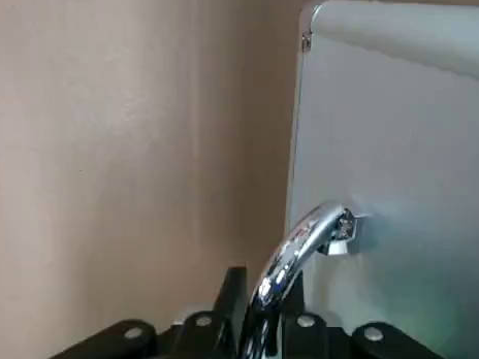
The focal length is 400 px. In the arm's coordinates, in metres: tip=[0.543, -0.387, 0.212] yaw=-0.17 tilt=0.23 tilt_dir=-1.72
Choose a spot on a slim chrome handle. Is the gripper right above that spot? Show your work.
Slim chrome handle: at (288, 268)
Where the gripper would land: (266, 289)
Error right in the image ≈ 0.009 m
Error up in the image ≈ 0.016 m
Image right, in the arm's axes = (cos(yaw), sin(yaw)) = (cos(-0.17), sin(-0.17)) = (0.986, -0.169)
Image up, in the arm's axes = (-sin(yaw), cos(yaw)) = (0.169, 0.986)
Move = error right × image right + error up × image up = 0.009 × (0.986, -0.169) + 0.016 × (0.169, 0.986) = (0.012, 0.014) m
Target = tip + move = (0.543, -0.387) + (0.012, 0.014) = (0.555, -0.373) m
Distance to move = √(0.012² + 0.014²) = 0.018 m
Lined up (within 0.02 m)? 0.018 < 0.02, so yes
